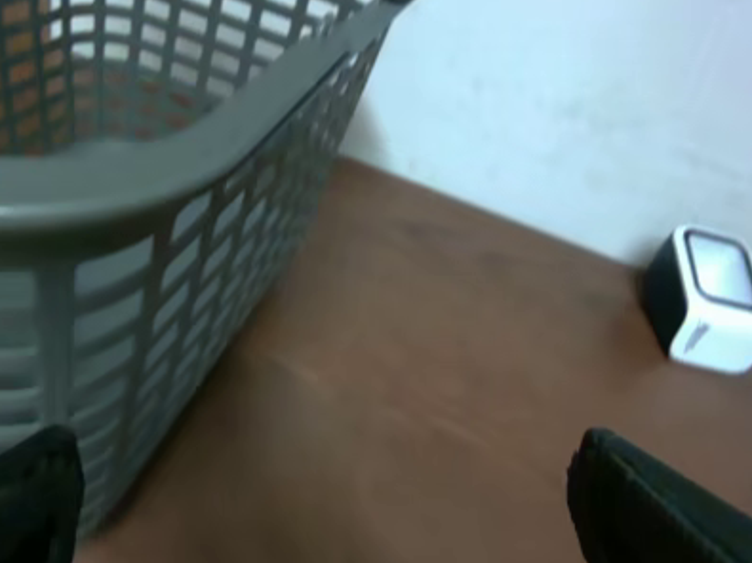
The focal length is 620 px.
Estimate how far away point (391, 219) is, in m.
0.67
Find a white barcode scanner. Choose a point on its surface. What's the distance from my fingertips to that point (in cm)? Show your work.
Where the fingertips would meet: pixel (316, 460), depth ≈ 9.5 cm
White barcode scanner: pixel (701, 288), depth ≈ 57.9 cm
Forward = object depth - fingertip depth = 57.9 - 9.5 = 48.4 cm
Right of the fingertips ≈ 35.8 cm
Down from the fingertips ≈ 1.0 cm
Straight-line distance = √(forward² + right² + down²) = √(48.4² + 35.8² + 1.0²) = 60.2 cm
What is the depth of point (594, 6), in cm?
59.2
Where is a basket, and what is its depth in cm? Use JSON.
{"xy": [79, 63], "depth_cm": 53.5}
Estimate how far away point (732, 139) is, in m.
0.62
